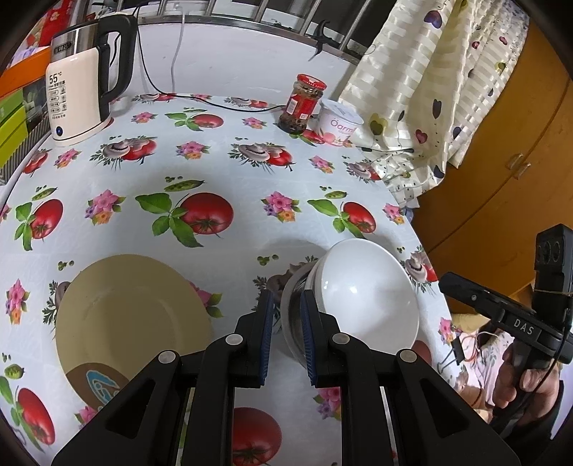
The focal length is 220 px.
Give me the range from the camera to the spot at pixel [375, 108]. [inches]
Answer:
21.6
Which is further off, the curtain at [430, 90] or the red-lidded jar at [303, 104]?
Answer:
curtain
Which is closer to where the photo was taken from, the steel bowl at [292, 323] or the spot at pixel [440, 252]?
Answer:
steel bowl at [292, 323]
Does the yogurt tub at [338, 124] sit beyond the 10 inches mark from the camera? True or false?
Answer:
True.
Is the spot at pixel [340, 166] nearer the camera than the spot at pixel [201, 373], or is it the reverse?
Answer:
spot at pixel [201, 373]
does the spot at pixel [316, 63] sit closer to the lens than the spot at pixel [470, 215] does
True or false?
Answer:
True.
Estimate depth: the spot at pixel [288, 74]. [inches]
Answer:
21.3
